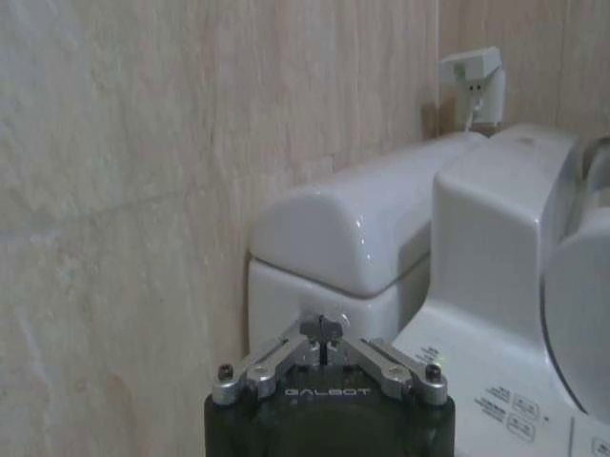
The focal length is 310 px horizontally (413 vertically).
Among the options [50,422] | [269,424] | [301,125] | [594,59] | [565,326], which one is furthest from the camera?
[594,59]

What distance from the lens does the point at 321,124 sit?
1.525 ft

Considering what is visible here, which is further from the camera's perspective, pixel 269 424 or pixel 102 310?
pixel 102 310

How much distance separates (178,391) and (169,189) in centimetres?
16.0

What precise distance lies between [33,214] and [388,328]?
0.929ft

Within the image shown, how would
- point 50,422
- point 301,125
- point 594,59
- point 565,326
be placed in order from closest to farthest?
point 565,326 < point 50,422 < point 301,125 < point 594,59

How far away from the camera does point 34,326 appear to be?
23.5cm

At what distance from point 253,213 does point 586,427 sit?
321mm

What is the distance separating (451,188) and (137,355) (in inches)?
11.61

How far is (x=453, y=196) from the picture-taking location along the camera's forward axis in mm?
215

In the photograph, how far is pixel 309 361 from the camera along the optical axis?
0.481ft

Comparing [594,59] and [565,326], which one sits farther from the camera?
[594,59]

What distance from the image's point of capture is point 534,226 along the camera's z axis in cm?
18.9

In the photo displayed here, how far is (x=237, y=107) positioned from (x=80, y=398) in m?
0.258

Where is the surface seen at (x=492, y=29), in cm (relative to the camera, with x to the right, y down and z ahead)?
(42.3, -35.4, 70.0)

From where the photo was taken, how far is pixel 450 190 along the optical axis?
8.53 inches

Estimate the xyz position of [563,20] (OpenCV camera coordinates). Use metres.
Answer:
(0.520, -0.328, 0.622)

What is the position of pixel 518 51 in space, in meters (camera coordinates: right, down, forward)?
(0.468, -0.305, 0.677)

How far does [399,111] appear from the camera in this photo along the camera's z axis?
2.155 feet

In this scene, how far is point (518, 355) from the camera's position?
0.197m

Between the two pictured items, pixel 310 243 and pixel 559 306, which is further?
pixel 310 243

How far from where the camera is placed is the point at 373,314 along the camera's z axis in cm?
25.1
